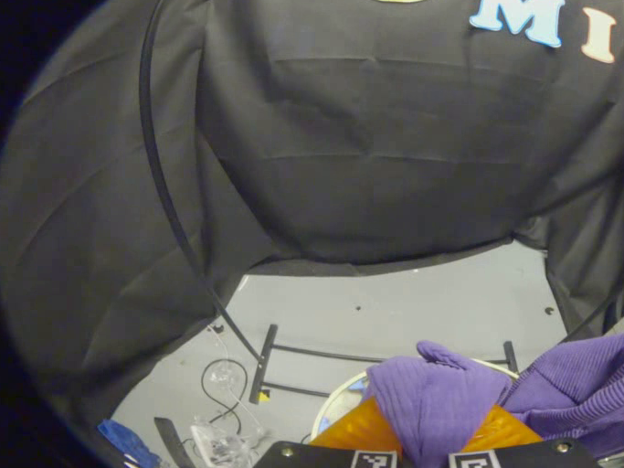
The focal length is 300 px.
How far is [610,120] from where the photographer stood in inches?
19.87

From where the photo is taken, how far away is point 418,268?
3.518ft

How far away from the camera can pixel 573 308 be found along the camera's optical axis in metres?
0.786

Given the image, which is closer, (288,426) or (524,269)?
(288,426)

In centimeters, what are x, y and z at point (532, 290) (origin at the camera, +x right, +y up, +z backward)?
(85.0, -26.7, -89.3)

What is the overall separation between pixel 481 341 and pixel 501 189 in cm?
59.4

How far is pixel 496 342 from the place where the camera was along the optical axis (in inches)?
30.03

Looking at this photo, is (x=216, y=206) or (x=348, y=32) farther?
(x=216, y=206)

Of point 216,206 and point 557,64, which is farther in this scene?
point 216,206

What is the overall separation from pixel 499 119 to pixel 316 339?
3.158ft

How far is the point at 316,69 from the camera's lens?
26.63 inches

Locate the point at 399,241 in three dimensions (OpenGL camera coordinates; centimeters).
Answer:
(32.5, -3.3, -105.1)

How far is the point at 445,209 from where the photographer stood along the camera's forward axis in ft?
2.981

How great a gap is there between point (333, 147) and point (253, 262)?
56.6 centimetres

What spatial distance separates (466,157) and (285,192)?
59.8 centimetres

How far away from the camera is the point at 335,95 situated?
2.368 feet

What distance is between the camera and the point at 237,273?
3.619ft

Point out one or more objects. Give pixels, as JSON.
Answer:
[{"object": "purple ribbed knit garment", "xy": [591, 380]}]
